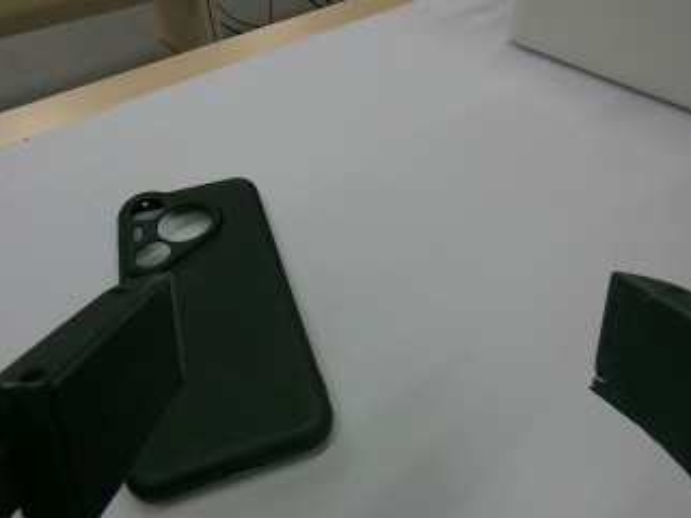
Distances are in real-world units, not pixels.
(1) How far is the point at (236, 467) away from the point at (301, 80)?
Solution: 302 millimetres
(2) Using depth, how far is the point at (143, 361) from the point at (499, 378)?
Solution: 158 millimetres
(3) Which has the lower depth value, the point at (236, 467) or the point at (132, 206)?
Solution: The point at (236, 467)
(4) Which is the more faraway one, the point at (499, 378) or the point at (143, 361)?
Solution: The point at (499, 378)
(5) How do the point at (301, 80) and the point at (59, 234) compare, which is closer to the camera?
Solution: The point at (59, 234)
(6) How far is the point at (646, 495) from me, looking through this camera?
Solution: 164 millimetres
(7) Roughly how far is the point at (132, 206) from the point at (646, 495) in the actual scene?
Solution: 273 millimetres
